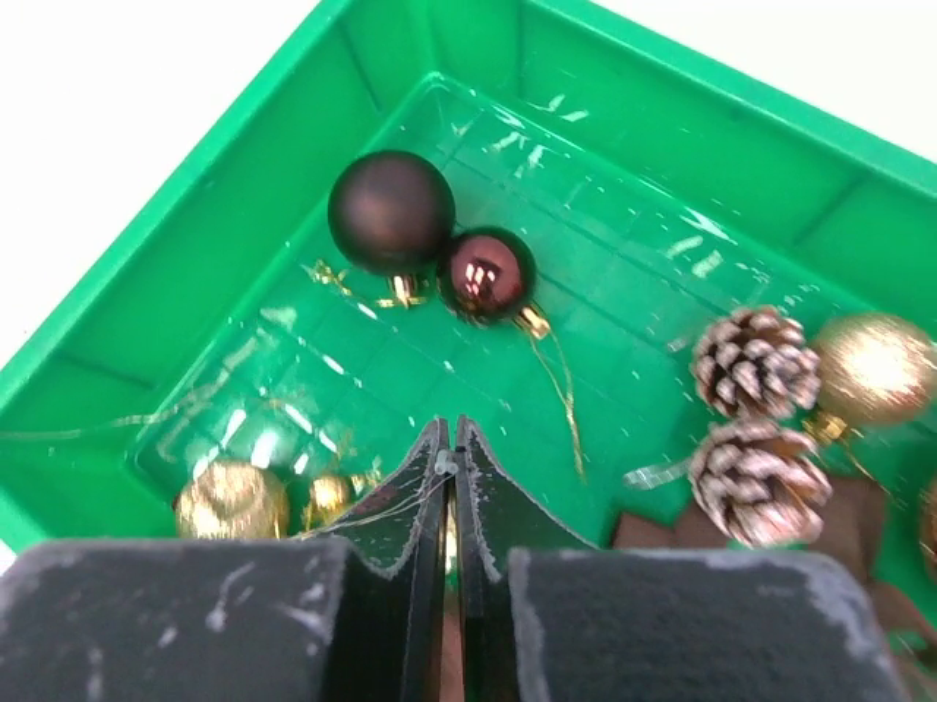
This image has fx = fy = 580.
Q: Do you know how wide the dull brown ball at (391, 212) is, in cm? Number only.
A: 4.6
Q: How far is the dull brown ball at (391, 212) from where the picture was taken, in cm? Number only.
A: 19.9
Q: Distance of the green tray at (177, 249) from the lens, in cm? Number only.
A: 20.0
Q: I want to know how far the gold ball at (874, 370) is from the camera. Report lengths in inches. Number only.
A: 7.0
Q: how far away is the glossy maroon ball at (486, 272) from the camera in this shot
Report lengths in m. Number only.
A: 0.200
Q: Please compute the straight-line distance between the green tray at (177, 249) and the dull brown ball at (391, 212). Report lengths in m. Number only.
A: 0.076
